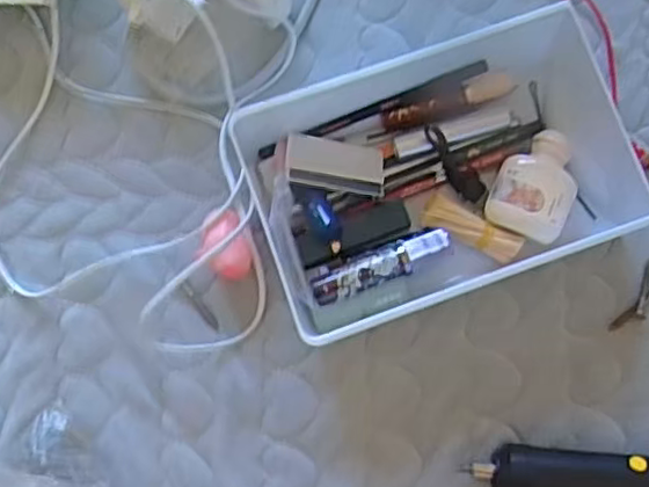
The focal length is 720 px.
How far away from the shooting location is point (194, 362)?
1.518 ft

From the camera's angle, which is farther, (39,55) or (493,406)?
(39,55)

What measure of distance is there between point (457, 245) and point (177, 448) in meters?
0.215

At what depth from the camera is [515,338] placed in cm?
45.9

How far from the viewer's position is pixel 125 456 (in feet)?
1.504

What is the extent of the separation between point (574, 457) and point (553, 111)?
22.8 cm

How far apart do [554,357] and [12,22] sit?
420 millimetres

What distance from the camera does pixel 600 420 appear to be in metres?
0.449

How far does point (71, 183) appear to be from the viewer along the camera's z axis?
0.487 meters

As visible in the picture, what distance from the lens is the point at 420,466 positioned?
1.464 feet

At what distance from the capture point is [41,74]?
1.623 feet

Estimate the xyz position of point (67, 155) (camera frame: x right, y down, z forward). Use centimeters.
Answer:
(-16.7, -5.7, 49.0)

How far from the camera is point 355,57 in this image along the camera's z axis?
1.625 feet

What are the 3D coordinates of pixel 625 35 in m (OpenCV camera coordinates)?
(0.209, -0.145, 0.485)

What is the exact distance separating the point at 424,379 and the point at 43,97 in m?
0.308

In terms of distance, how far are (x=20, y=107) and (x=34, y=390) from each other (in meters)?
0.183

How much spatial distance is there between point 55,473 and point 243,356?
5.06 inches

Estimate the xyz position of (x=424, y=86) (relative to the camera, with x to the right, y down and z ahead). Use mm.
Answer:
(65, -101, 462)

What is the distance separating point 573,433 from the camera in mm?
448
